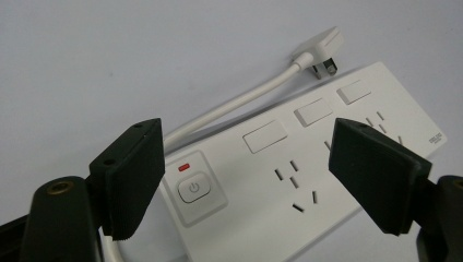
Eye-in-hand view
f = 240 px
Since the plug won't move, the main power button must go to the right in the image to meet it.
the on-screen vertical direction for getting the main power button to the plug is up
